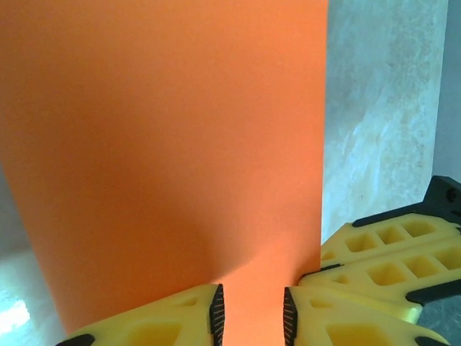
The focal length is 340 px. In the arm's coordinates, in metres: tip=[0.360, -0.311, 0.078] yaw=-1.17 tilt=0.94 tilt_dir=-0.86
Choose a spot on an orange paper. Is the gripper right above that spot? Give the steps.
Orange paper: at (156, 142)
Where the gripper would land: (233, 292)
Offset right in the image ≈ -0.022 m
Offset up in the image ≈ 0.045 m
Image right, in the arm's axes = (cos(yaw), sin(yaw)) = (cos(-1.17), sin(-1.17)) = (0.390, -0.921)
Image up, in the arm's axes = (-sin(yaw), cos(yaw)) = (0.921, 0.390)
Move = offset right · image right + offset up · image up = -0.022 · (0.390, -0.921) + 0.045 · (0.921, 0.390) = (0.033, 0.038) m
New position = tip + move = (0.360, -0.311) + (0.033, 0.038) = (0.393, -0.273) m
Length of the move = √(0.033² + 0.038²) = 0.050 m
Lined up (within 0.02 m)? 0.050 ≥ 0.02, so no
